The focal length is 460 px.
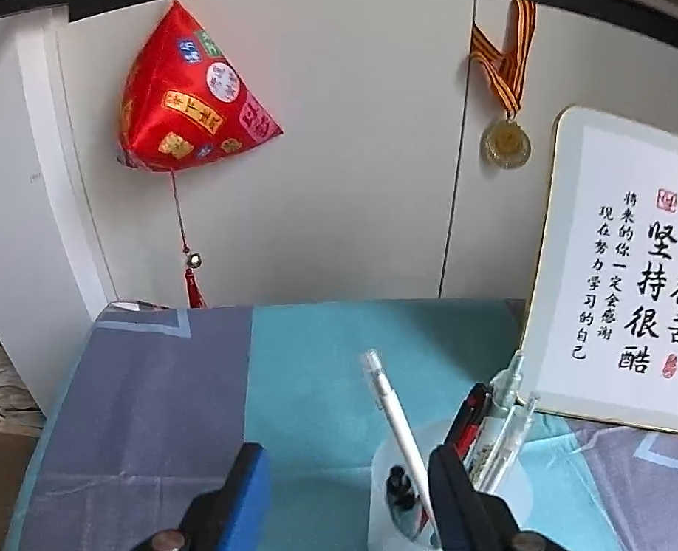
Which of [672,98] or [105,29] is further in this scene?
[672,98]

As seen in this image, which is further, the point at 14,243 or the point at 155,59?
the point at 14,243

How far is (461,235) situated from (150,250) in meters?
0.458

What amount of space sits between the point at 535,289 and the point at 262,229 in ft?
1.334

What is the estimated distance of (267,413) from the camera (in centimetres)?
33.0

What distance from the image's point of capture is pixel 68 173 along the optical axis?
554 mm

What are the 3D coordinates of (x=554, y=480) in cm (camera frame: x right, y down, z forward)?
(15.5, 14.2, 27.3)

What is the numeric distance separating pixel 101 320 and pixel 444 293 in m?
0.494

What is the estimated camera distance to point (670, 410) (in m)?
0.295

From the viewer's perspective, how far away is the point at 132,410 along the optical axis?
12.91 inches

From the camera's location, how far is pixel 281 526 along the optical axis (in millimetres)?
252

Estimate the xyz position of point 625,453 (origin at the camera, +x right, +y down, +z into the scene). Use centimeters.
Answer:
(22.8, 13.3, 28.5)

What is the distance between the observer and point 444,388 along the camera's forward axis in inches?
13.82

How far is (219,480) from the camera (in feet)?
0.913

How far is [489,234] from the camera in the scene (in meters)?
0.639

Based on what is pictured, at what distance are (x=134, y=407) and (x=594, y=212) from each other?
0.388 meters

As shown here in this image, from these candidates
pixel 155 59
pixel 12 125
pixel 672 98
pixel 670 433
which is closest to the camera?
pixel 670 433
